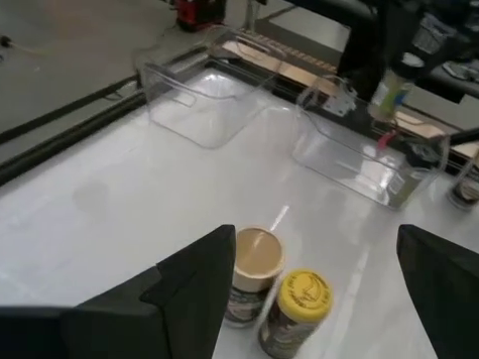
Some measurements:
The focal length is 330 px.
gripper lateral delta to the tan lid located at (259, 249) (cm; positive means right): -3.8
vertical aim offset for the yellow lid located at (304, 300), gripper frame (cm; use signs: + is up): -13.7
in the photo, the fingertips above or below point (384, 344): above
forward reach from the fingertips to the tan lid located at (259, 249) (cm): 16.9
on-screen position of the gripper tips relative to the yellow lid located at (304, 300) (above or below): above
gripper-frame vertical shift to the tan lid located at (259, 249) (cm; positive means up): -11.0
